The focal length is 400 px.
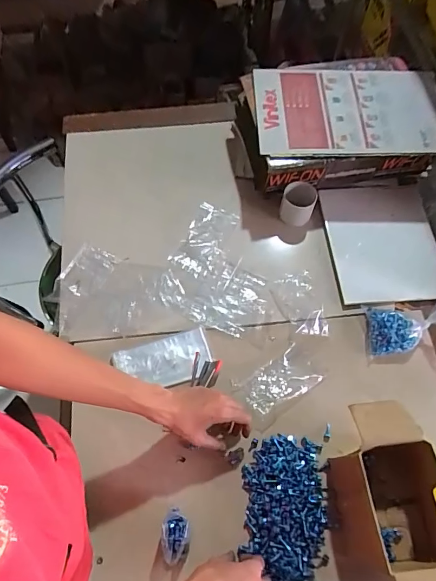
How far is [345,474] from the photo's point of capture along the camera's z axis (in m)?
0.534

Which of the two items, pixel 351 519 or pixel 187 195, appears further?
pixel 187 195

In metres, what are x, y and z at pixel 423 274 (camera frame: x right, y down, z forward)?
(0.369, -0.024, 0.735)

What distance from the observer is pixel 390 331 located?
650mm

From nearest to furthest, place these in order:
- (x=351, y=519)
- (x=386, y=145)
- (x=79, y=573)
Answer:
(x=79, y=573)
(x=351, y=519)
(x=386, y=145)

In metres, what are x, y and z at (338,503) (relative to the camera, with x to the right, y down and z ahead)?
(0.169, 0.301, 0.532)

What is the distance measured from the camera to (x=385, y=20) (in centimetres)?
111.2

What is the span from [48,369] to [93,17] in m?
2.303

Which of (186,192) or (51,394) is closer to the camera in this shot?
(51,394)

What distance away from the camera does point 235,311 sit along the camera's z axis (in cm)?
68.9

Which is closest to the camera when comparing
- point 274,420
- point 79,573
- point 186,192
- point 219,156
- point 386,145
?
point 79,573

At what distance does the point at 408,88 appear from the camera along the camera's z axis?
789 mm

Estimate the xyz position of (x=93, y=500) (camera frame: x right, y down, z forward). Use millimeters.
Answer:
(-183, 309, 549)

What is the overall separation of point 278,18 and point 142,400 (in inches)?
85.88

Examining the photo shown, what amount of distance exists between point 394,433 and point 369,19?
1.127 meters

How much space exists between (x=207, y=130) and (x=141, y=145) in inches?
6.01

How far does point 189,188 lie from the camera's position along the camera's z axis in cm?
100.3

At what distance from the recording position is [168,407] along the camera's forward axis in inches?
19.91

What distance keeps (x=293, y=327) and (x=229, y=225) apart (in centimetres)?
23.1

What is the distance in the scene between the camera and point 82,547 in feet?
1.411

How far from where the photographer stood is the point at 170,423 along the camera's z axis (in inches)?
20.01

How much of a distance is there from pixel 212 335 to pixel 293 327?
138mm

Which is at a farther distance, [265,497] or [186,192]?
[186,192]
